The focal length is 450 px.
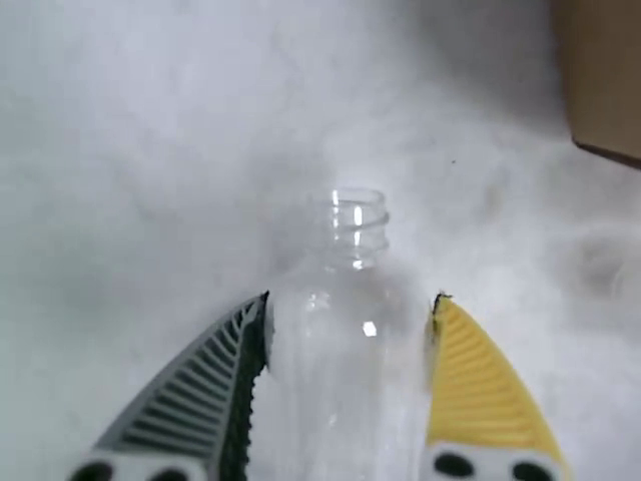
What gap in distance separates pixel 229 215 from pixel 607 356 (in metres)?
0.121

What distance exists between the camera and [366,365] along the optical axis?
13.3 centimetres

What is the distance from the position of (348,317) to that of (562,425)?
0.266ft

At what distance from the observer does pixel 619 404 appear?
143 mm

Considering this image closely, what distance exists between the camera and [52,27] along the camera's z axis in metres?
0.116

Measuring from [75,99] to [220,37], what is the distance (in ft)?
0.141

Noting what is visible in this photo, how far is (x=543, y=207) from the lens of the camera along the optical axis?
124 millimetres

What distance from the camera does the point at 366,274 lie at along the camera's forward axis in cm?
12.7

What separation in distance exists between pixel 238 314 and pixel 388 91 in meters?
0.070

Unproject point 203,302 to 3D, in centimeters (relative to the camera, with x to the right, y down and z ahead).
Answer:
(-3.6, 1.8, 13.8)

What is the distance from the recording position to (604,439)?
0.147 metres

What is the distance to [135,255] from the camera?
5.29 inches

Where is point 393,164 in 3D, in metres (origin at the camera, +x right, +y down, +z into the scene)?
(0.019, -0.021, 0.122)

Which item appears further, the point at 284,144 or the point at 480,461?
the point at 284,144

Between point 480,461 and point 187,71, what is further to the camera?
point 187,71

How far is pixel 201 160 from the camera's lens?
12.5cm

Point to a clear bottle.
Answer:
(357, 239)

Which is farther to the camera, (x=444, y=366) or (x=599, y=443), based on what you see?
(x=599, y=443)
